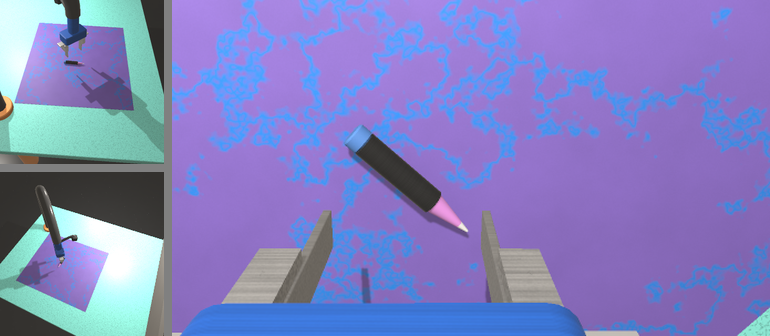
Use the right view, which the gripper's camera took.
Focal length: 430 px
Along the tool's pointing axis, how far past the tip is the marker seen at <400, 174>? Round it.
Roughly 0.05 metres
